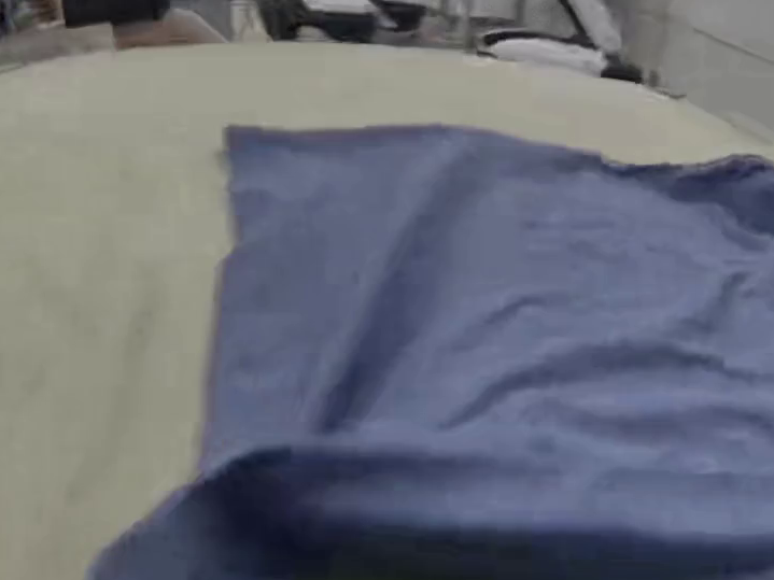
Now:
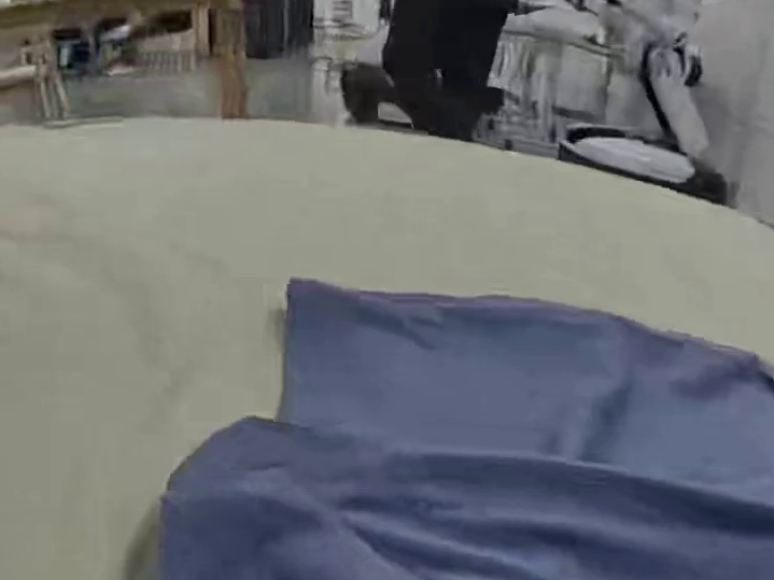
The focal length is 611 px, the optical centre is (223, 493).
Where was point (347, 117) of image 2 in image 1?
[268, 39]
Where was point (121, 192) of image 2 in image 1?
[81, 100]
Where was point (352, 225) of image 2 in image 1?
[272, 99]
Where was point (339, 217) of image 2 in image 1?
[262, 96]
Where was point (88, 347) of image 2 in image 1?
[87, 178]
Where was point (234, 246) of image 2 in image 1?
[181, 119]
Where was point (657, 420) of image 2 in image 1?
[505, 180]
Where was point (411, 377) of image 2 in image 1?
[319, 166]
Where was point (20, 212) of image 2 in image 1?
[1, 122]
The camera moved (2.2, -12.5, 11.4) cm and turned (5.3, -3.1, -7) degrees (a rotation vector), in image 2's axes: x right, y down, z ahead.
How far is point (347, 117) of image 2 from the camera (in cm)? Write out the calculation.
In image 1: (268, 39)
Lens distortion: too large to triangulate
Depth ≈ 330.1 cm
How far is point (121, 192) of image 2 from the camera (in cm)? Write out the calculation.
In image 1: (81, 100)
Lens distortion: too large to triangulate
Depth ≈ 55.5 cm
